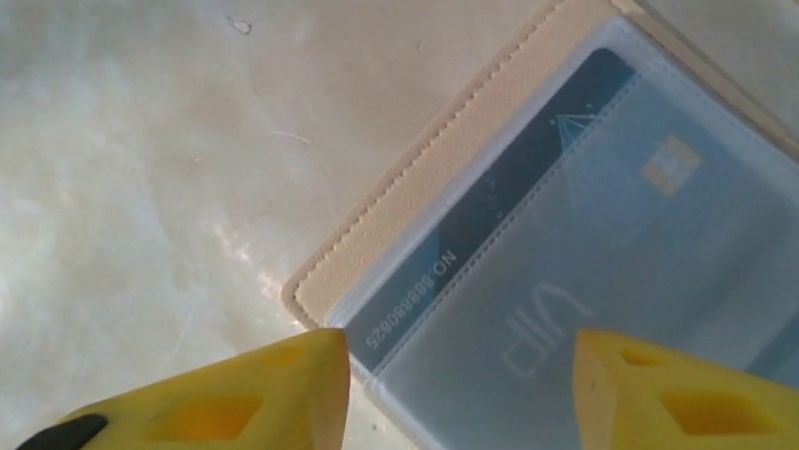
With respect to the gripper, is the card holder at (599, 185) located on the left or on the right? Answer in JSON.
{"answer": "right"}

